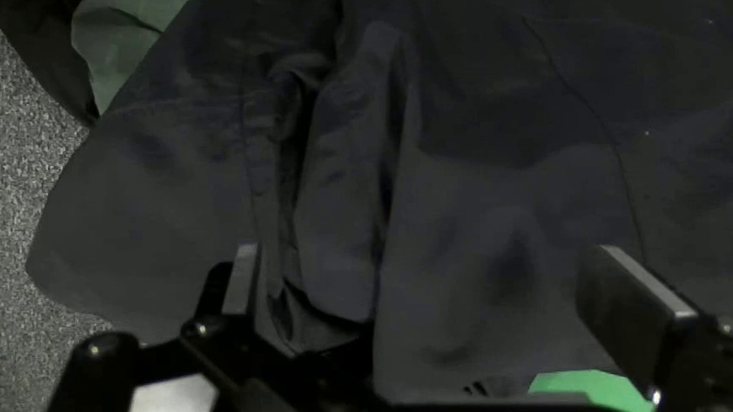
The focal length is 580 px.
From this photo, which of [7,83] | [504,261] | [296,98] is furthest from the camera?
[7,83]

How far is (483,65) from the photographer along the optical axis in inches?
9.27

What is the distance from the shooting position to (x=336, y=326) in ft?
0.756

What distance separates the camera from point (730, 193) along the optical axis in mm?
199

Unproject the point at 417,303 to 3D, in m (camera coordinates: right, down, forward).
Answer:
(0.017, 0.034, 0.205)

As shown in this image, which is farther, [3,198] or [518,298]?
[3,198]

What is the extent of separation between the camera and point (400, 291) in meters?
0.205

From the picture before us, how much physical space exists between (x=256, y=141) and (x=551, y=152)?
0.350 ft

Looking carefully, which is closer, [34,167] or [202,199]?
[202,199]

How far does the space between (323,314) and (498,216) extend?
7.9 cm

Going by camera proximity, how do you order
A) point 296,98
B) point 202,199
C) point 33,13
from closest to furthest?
point 202,199 → point 296,98 → point 33,13

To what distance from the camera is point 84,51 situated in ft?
2.518

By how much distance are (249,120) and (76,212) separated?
0.080 metres

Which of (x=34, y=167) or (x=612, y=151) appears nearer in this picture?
(x=612, y=151)

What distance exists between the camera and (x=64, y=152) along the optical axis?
3.508ft

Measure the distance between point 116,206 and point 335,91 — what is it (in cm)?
9.9

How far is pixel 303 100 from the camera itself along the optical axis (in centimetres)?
24.5

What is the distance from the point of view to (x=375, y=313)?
215mm

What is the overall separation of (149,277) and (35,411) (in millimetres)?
1447

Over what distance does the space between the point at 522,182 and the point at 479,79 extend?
0.055m

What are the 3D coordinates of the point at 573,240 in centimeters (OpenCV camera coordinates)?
(6.6, 1.1, 19.3)

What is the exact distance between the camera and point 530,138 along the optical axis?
0.205 m

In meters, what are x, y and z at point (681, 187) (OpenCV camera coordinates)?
(0.101, -0.006, 0.199)
